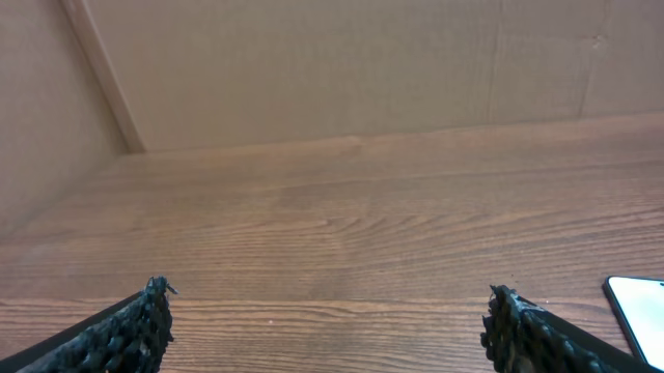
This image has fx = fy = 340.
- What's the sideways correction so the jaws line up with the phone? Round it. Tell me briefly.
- For the phone: 9 inches right.
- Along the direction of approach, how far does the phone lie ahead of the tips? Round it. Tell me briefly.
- About 5 inches.
